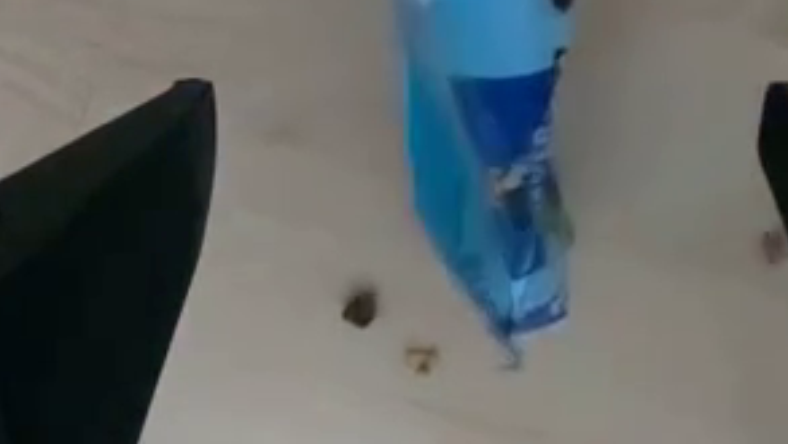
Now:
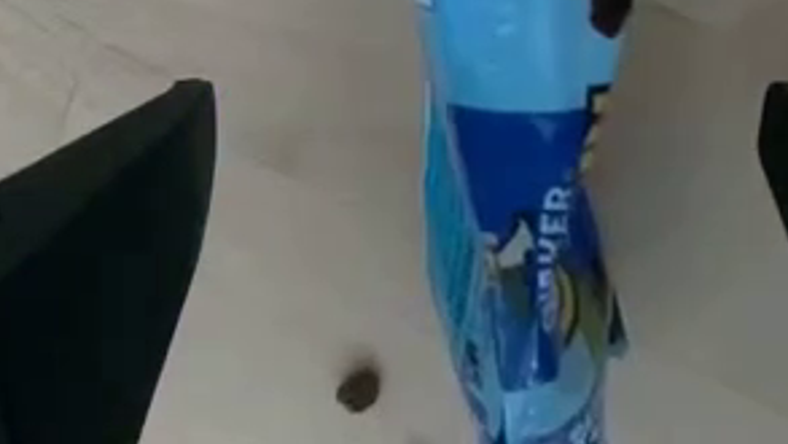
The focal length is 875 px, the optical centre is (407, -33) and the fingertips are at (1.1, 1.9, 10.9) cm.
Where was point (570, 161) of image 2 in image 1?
[545, 106]
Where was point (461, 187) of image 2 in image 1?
[461, 136]
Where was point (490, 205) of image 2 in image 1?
[492, 147]
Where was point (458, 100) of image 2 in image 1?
[457, 73]
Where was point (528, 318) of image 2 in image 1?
[525, 225]
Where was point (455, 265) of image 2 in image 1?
[448, 198]
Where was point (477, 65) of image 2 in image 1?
[471, 45]
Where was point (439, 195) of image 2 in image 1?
[427, 146]
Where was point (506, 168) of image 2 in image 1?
[500, 118]
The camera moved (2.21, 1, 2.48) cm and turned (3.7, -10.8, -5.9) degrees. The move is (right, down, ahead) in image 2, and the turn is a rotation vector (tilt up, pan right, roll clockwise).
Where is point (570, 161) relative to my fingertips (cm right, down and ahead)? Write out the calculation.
In image 1: (545, 106)
Lens distortion: small
Corrected for the turn = (545, 106) rotated by (-3.7, 10.8, 5.9) degrees = (705, 196)
Parallax in x = 705 - 570 = 135 px
Pixels from centre = 705 - 407 = 298 px
Depth = (focal length · move right - pixels from centre · move ahead) / parallax = (875 · 2.21 - 298 · 2.48) / 135 = (1933.75 - 739.04) / 135 = 1194.71 / 135 = 8.8 cm
Right of the camera = (x - centre x) · depth / focal length = (570 - 407) · 8.8 / 875 = 1.6 cm
Down from the camera = (y - centre y) · depth / focal length = (161 - (-33)) · 8.8 / 875 = 2.0 cm
From the fingertips = (right, down, depth) - fingertips = (1.6, 2.0, 8.8) - (1.1, 1.9, 10.9) = (0.5, 0.1, -2.1) cm
Would the fingertips close on that exact spot? yes
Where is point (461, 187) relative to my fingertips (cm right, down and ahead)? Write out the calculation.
In image 1: (461, 136)
Lens distortion: small
Corrected for the turn = (461, 136) rotated by (-3.7, 10.8, 5.9) degrees = (611, 215)
Parallax in x = 611 - 461 = 150 px
Pixels from centre = 611 - 407 = 204 px
Depth = (focal length · move right - pixels from centre · move ahead) / parallax = (875 · 2.21 - 204 · 2.48) / 150 = (1933.75 - 505.92) / 150 = 1427.83 / 150 = 9.5 cm
Right of the camera = (x - centre x) · depth / focal length = (461 - 407) · 9.5 / 875 = 0.6 cm
Down from the camera = (y - centre y) · depth / focal length = (187 - (-33)) · 9.5 / 875 = 2.4 cm
From the fingertips = (right, down, depth) - fingertips = (0.6, 2.4, 9.5) - (1.1, 1.9, 10.9) = (-0.5, 0.5, -1.4) cm
Would the fingertips close on that exact spot? yes
